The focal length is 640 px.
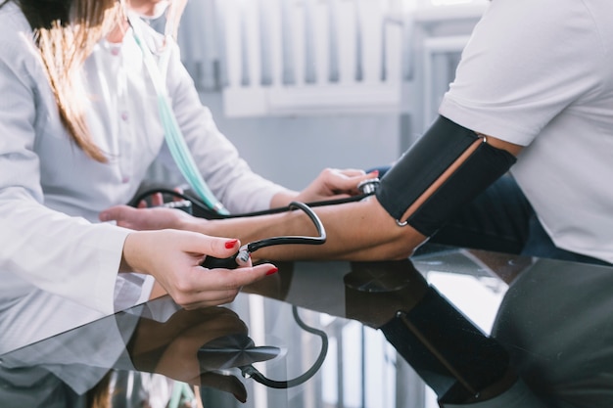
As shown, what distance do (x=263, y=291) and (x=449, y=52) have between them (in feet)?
4.92

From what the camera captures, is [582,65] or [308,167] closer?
[582,65]

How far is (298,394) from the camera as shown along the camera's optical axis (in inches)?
18.9

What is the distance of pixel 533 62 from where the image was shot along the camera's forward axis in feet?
2.54

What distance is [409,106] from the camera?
2.14 metres

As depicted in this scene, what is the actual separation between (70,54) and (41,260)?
0.32 metres

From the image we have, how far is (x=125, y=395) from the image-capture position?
477mm

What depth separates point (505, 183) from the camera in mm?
1253

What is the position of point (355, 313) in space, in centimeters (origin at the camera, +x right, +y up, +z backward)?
(5, -11, -65)

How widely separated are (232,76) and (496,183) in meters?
1.30

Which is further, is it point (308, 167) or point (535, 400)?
point (308, 167)

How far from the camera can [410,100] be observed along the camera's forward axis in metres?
2.14

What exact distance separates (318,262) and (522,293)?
28cm

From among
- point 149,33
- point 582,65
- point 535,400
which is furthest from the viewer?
point 149,33

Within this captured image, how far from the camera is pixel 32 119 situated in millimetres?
862

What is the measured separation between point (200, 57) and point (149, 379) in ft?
6.60

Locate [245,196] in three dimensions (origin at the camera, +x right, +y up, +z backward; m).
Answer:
(-0.12, 0.02, -1.25)

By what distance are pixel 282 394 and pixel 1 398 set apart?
209mm

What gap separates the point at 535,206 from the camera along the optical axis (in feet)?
3.14

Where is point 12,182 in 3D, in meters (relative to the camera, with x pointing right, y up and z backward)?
(-0.36, 0.03, -0.77)

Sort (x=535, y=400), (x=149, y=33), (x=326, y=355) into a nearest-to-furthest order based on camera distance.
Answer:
(x=535, y=400)
(x=326, y=355)
(x=149, y=33)

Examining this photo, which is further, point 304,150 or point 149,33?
point 304,150

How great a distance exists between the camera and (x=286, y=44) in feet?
7.36
